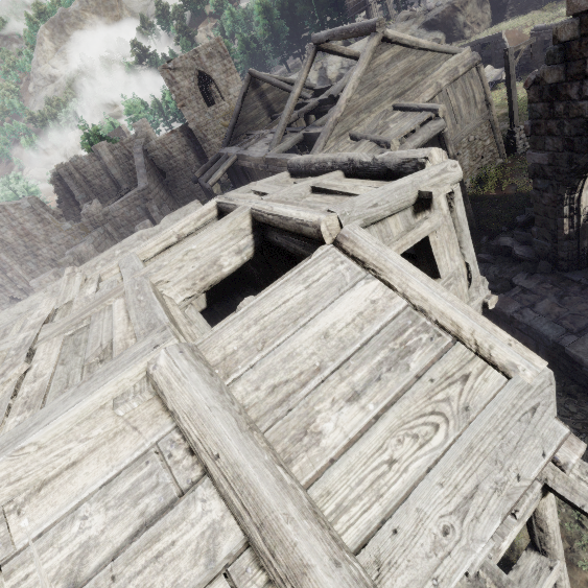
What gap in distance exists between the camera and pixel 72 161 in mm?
35508

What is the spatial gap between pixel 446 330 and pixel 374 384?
956 millimetres

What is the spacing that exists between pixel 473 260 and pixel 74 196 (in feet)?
141

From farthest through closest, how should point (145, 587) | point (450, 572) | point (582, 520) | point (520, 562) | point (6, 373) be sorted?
point (582, 520)
point (520, 562)
point (6, 373)
point (145, 587)
point (450, 572)

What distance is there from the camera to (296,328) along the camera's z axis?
356 centimetres

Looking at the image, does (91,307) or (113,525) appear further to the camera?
(91,307)

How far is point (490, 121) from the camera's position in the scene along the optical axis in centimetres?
1537

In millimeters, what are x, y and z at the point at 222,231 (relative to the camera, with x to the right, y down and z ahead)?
(-1233, -1106, 5886)

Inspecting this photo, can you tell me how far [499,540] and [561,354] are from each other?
24.0ft

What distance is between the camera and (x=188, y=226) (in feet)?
25.0

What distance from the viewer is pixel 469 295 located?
6200 mm

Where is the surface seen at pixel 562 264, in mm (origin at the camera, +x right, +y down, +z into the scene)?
(8402, -921, 10088)

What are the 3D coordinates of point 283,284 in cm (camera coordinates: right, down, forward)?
(-11, -11, 386)

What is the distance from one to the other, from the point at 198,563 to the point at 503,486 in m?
2.39

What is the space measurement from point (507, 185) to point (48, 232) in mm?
34608

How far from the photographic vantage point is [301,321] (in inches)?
142

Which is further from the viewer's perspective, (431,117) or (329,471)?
(431,117)

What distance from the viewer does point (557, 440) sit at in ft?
8.94

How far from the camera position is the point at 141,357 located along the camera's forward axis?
339 cm

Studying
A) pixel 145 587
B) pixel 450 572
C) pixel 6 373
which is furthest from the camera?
pixel 6 373

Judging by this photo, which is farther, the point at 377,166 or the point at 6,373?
the point at 377,166

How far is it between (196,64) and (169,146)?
7565mm

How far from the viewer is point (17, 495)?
10.1 feet
